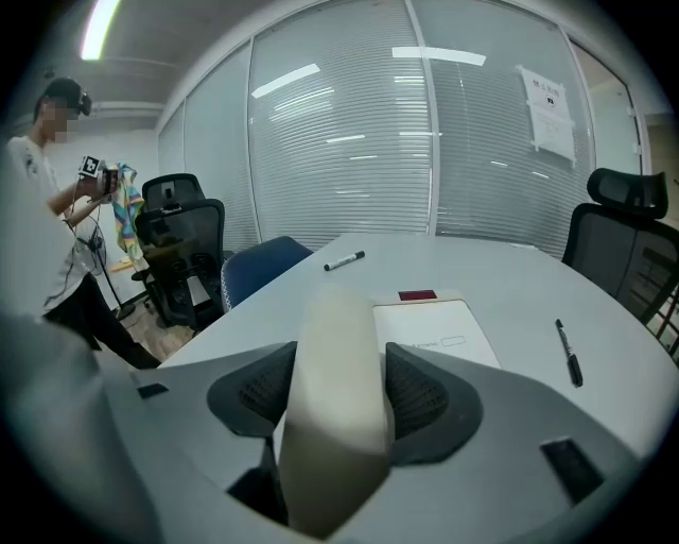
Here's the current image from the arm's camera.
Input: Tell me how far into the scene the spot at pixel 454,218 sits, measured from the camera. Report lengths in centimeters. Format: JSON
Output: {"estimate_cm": 62.7}
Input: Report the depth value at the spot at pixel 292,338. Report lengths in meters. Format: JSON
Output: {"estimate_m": 0.196}
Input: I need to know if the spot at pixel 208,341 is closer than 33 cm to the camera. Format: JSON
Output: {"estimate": true}
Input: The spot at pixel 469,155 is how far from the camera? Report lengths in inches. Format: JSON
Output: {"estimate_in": 19.5}
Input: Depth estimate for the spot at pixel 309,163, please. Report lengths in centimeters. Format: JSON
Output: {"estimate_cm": 76.2}
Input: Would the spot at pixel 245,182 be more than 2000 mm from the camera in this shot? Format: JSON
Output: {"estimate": false}
